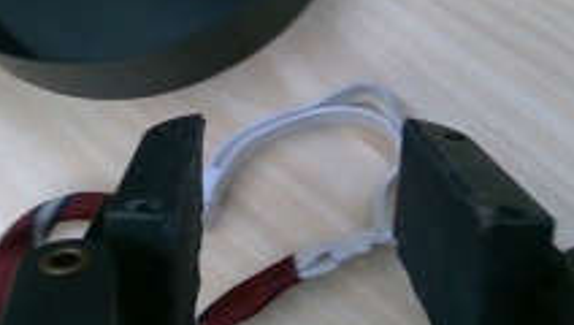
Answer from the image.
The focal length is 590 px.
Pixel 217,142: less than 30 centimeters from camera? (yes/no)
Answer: Yes.
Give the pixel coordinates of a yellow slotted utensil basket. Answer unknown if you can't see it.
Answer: unknown
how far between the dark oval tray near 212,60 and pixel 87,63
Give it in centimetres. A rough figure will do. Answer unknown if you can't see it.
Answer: 4 centimeters.
